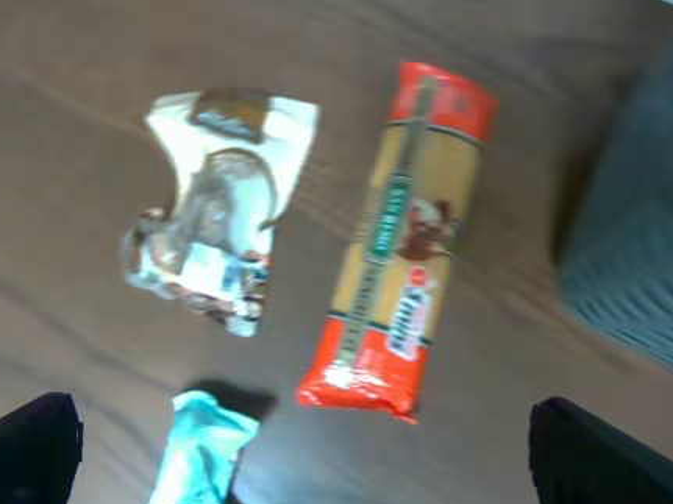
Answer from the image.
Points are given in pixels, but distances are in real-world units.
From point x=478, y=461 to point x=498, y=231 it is 19.4cm.
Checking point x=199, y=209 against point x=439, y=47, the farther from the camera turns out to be point x=439, y=47.
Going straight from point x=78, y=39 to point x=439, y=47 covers 37.9cm.
